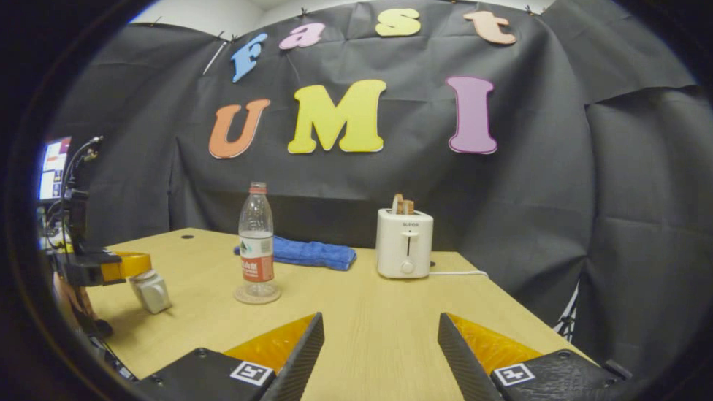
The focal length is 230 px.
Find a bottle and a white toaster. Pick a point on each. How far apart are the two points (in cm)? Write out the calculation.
Bottle: at (256, 238), depth ≈ 36.1 cm
White toaster: at (405, 242), depth ≈ 51.9 cm
Difference in the image plane ≈ 27.0 cm
Depth difference = 51.9 - 36.1 = 15.8 cm
Distance = sqrt(difference in the image plane^2 + depth difference^2) = sqrt(27.0^2 + 15.8^2) = 31.3 cm
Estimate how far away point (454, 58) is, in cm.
65.3
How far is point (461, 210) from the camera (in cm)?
71.4
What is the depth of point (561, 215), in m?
0.586
